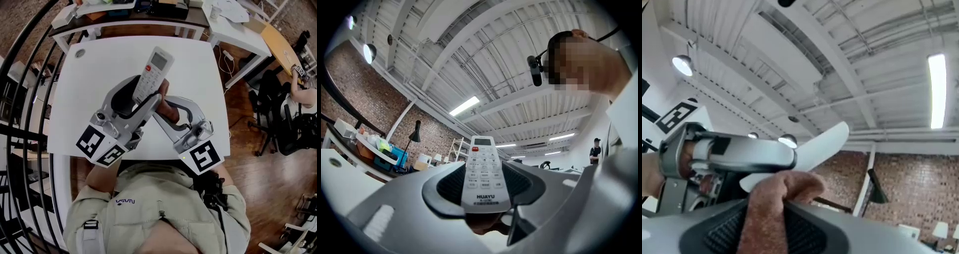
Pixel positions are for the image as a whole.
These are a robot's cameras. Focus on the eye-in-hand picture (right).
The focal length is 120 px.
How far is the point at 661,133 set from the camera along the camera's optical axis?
0.249ft

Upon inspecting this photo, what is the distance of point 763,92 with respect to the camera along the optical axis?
2953 millimetres

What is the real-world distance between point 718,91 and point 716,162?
4.828 meters

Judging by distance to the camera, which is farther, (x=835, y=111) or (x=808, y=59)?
(x=835, y=111)

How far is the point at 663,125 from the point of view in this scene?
0.276 feet

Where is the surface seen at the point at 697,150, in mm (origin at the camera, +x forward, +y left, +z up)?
(89, 100, -21)

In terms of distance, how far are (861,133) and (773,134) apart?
377.2cm

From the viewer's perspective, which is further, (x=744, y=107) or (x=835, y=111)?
(x=744, y=107)

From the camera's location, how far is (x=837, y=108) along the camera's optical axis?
2940 mm

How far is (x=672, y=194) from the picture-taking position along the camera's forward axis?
0.061 m

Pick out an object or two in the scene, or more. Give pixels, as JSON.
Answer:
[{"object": "brown cloth", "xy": [763, 247]}]

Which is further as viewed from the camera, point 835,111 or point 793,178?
point 835,111

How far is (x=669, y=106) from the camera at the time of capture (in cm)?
305.9

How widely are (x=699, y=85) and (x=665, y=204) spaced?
5565 mm

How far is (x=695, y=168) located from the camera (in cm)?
8.7

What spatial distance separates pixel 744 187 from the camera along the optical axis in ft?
0.313

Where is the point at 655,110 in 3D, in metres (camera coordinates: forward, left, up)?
(2.575, 5.441, 0.919)

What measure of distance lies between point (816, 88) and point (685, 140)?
7.758 feet
